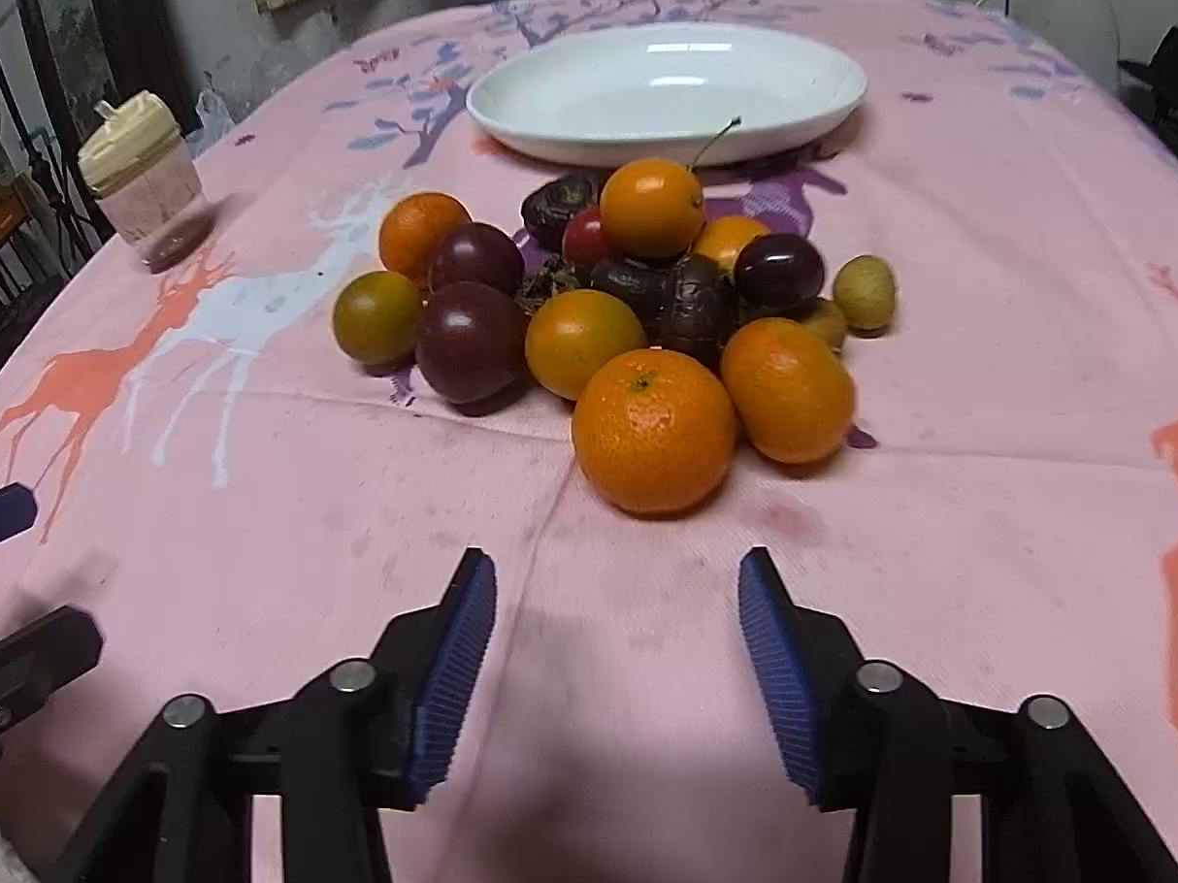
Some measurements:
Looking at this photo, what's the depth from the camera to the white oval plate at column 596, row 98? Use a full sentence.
The range from the camera to the white oval plate at column 596, row 98 is 38.6 cm.

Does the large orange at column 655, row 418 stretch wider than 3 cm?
Yes

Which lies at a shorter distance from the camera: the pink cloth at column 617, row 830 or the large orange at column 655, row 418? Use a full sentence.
In the comparison between the pink cloth at column 617, row 830 and the large orange at column 655, row 418, the closer to the camera is the pink cloth.

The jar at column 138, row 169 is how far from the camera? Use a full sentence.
Seen from the camera, the jar at column 138, row 169 lies at a depth of 28.4 cm.

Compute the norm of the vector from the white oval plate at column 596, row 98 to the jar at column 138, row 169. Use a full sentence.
The Euclidean distance from the white oval plate at column 596, row 98 to the jar at column 138, row 169 measures 33.4 cm.

